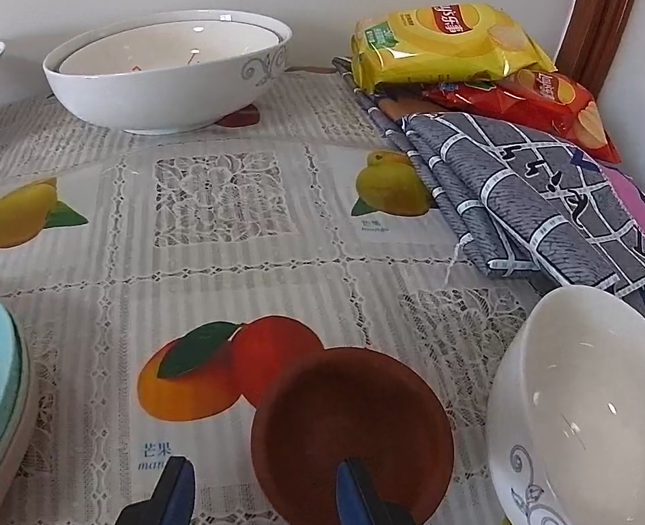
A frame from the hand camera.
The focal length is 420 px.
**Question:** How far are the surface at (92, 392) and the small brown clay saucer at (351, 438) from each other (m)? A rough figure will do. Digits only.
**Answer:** 0.11

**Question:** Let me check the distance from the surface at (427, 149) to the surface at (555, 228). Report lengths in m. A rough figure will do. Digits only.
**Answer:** 0.11

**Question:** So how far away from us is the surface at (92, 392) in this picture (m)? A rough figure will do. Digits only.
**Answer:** 0.15

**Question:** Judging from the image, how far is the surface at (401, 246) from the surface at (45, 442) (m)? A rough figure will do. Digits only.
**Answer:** 0.21

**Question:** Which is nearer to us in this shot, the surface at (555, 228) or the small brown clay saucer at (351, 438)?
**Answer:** small brown clay saucer at (351, 438)

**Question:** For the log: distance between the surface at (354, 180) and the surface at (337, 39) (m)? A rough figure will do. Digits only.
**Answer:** 0.26

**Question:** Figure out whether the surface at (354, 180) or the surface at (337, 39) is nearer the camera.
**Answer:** surface at (354, 180)

